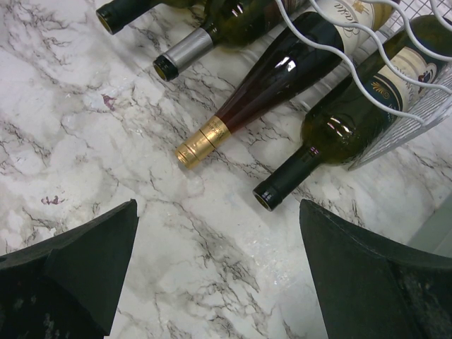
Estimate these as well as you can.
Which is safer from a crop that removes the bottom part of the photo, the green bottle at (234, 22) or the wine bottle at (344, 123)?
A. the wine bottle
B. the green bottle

B

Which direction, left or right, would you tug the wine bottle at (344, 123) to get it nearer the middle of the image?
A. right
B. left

B

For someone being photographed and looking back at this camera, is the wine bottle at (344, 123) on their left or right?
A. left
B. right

A

